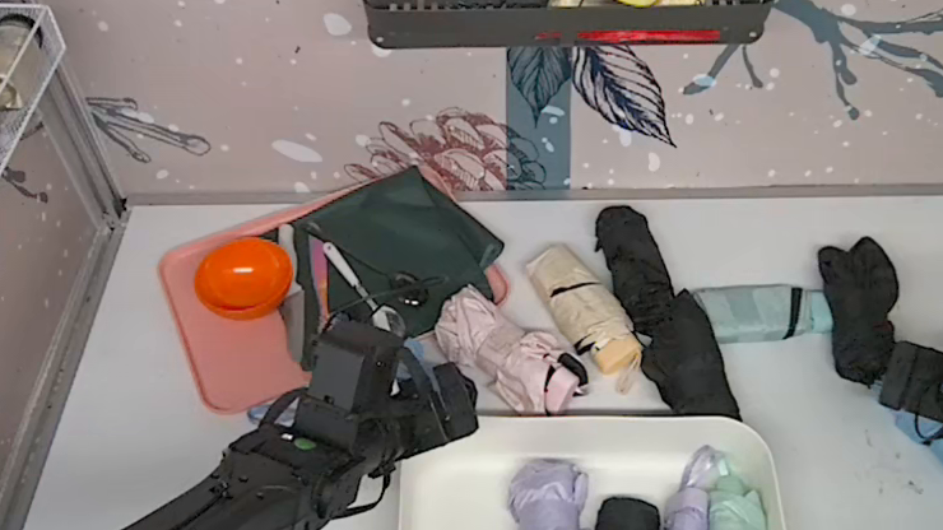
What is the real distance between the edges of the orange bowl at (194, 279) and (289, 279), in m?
0.108
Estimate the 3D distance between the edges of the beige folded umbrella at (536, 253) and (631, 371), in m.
0.183
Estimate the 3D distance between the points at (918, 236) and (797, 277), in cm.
20.9
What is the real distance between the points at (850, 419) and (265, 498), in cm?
68.8
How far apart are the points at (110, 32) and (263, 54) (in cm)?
17.6
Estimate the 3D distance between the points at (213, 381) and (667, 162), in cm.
64.5
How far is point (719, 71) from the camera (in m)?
1.165
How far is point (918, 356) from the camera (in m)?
0.884
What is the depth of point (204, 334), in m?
1.080
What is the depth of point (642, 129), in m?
1.231
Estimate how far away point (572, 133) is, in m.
1.218
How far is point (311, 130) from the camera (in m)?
1.211
